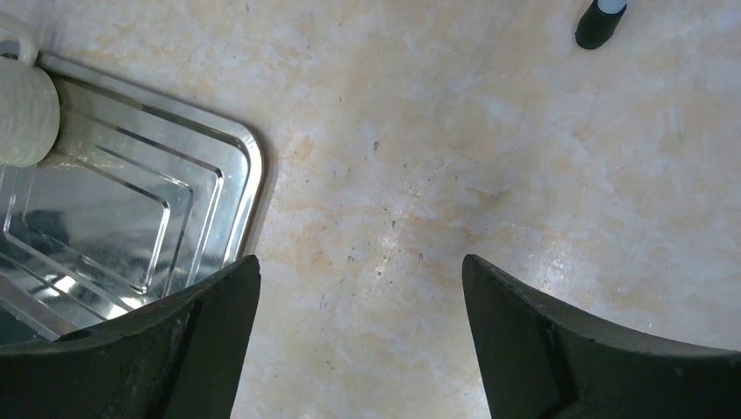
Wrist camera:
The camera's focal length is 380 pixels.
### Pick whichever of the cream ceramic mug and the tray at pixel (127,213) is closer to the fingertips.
the tray

